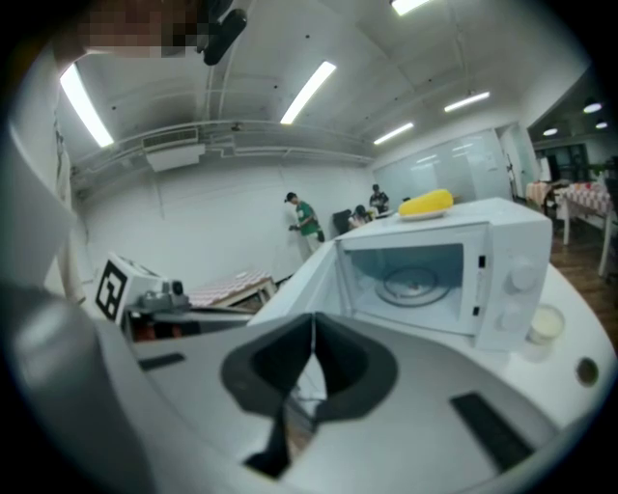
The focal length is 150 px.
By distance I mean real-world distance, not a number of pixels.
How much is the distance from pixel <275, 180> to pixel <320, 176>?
About 1.37 m
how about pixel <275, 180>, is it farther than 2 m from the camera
Yep
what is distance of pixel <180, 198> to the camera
About 2.08 m
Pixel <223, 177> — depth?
About 2.55 m
